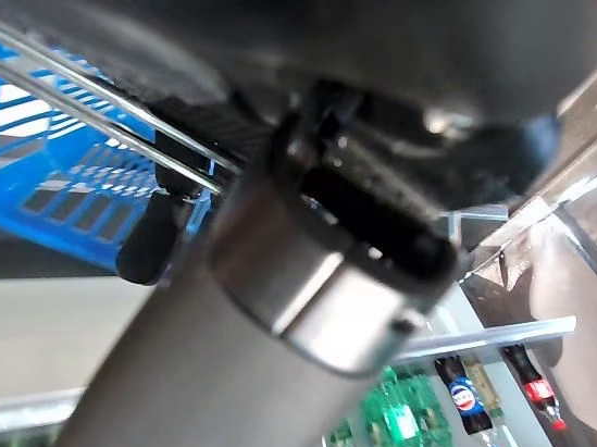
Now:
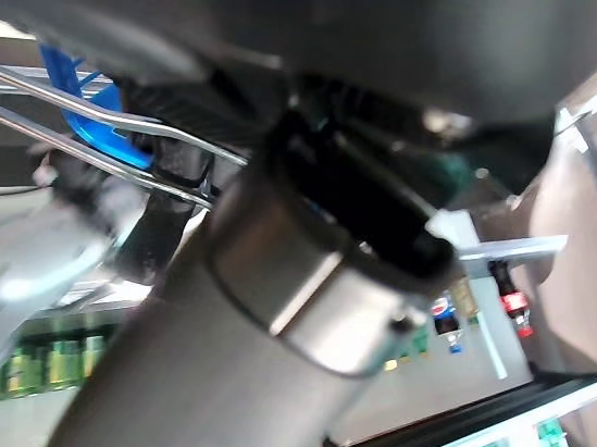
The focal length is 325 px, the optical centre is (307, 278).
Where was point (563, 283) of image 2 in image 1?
[577, 365]
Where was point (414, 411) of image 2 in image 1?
out of view
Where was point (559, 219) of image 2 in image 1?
[559, 300]
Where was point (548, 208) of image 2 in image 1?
[545, 289]
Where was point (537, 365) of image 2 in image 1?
out of view
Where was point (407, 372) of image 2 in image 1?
out of view
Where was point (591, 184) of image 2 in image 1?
[583, 265]
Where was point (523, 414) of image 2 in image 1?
out of view
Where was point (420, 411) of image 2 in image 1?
out of view
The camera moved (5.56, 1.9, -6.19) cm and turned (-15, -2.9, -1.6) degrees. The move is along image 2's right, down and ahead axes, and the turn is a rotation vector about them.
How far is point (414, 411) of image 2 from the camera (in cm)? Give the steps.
Same point in image 1: out of view, so can't triangulate
Estimated depth ≈ 95.4 cm
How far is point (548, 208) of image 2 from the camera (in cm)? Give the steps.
Same point in image 1: (545, 289)
Lens distortion: small
Corrected for the turn = (545, 289) rotated by (15, 2.9, 1.6) degrees = (578, 209)
Shift in x = 578 - 548 = 30 px
Pixels from centre = 578 - 307 = 271 px
Depth = (focal length * move right - pixels from centre * move ahead) / shift = (325 * 5.56 - 271 * (-6.19)) / 30 = (1807 - (-1677.49)) / 30 = 3484.49 / 30 = 116.1 cm
